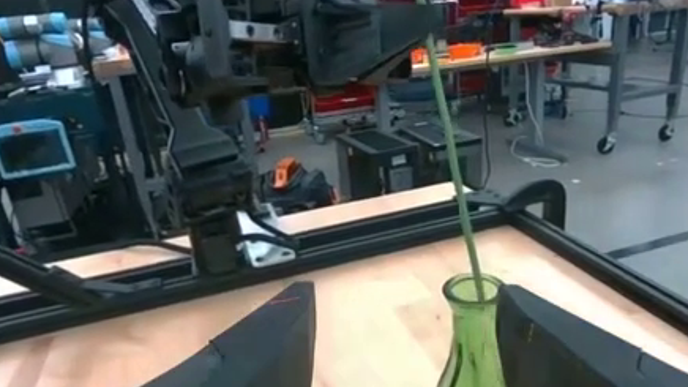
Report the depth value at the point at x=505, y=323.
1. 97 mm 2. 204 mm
1
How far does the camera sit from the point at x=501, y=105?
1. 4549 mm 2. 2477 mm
1
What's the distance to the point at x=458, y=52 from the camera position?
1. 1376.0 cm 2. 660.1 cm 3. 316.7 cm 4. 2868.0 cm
3
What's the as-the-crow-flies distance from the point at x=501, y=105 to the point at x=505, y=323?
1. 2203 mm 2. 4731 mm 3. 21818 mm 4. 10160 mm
2
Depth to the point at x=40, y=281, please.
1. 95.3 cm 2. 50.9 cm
2
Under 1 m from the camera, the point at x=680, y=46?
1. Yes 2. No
2
